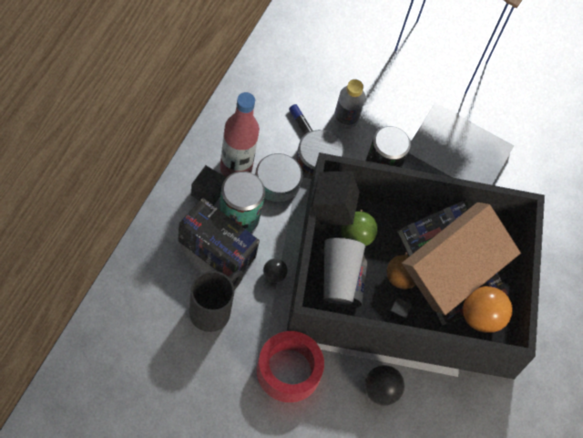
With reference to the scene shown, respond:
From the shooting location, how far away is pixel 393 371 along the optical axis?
75.55 inches

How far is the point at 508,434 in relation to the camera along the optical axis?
1959 mm

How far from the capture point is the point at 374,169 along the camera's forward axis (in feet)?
6.60

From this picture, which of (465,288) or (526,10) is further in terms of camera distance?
(526,10)

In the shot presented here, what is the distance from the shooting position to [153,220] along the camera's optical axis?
6.741 ft

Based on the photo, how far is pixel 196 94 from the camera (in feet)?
9.60

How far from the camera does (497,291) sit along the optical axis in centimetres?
192.2

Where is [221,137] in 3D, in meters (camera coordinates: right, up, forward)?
(-0.128, 0.150, 2.142)

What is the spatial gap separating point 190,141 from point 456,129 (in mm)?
495

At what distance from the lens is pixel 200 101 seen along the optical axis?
2.92 m

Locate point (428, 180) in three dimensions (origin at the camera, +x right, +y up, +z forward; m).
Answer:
(0.237, 0.067, 2.018)

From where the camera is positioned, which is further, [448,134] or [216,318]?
[448,134]

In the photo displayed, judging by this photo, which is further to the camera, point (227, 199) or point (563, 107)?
point (563, 107)

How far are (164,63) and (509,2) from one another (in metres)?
1.21

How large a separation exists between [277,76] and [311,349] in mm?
565

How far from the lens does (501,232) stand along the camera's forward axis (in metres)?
1.94

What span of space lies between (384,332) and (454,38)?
69.1 centimetres

